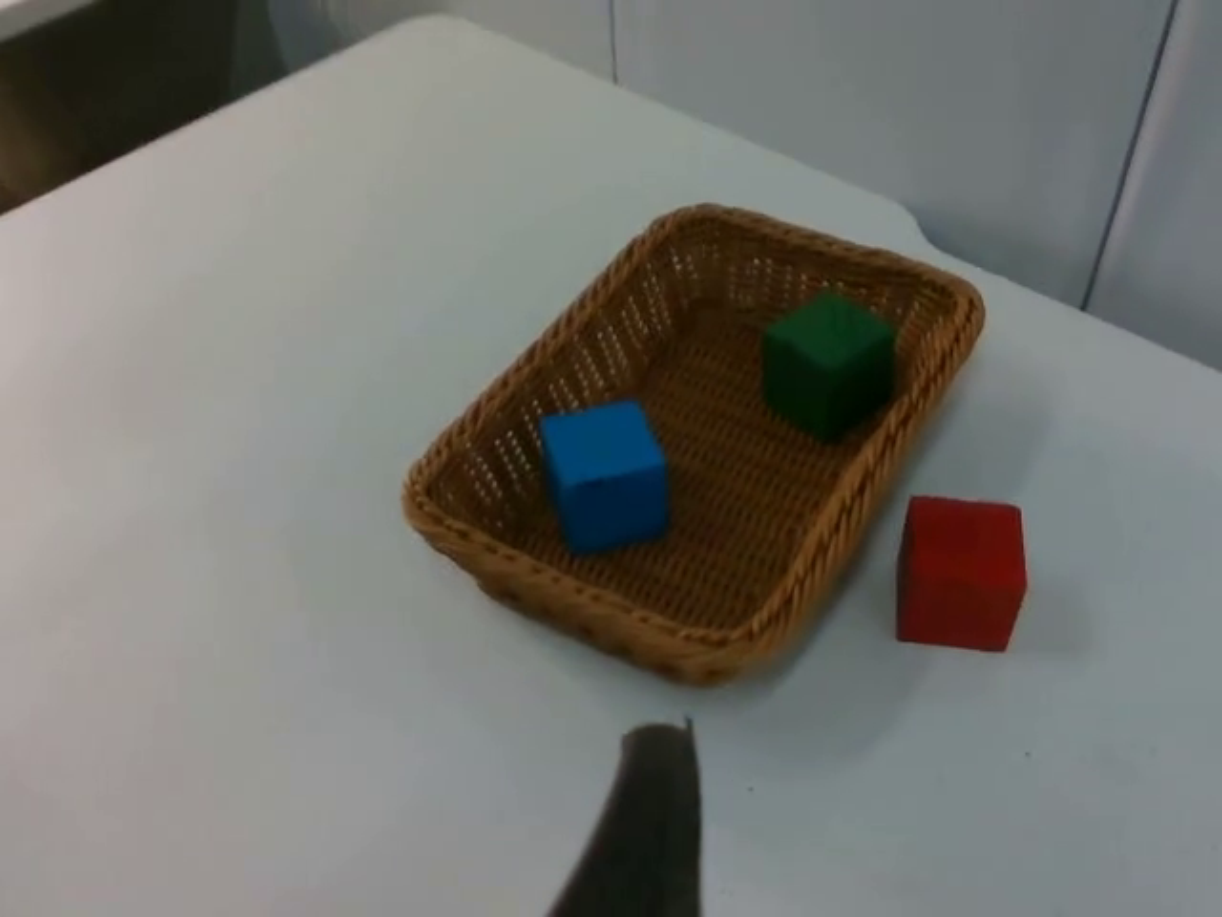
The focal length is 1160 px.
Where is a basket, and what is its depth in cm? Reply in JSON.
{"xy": [697, 606], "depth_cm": 54.8}
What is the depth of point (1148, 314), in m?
0.71
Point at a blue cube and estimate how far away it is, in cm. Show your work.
Pixel: (604, 457)
Edges: (593, 407), (620, 545)
Size in the image = √((620 − 593)² + (545 − 407)²) = 141 px
True size ≈ 6.9 cm
Distance = focal length × true size ÷ size in the image = 1160 × 6.9 ÷ 141 = 56.8 cm
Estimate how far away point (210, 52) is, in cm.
128.5
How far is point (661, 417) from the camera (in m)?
0.64
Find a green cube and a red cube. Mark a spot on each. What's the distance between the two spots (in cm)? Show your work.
Green cube: pixel (829, 354), depth ≈ 58.8 cm
Red cube: pixel (961, 553), depth ≈ 51.4 cm
Gap in the image plane ≈ 10.6 cm
Depth gap = 58.8 − 51.4 = 7.4 cm
Straight-line distance = √(gap in the image plane² + depth gap²) = √(10.6² + 7.4²) = 12.9 cm
